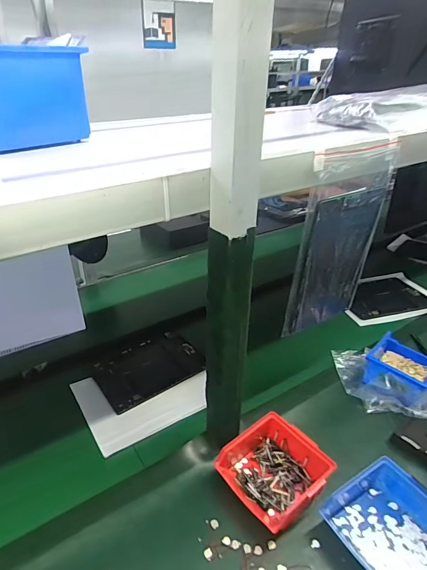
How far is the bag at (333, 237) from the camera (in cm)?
57.8
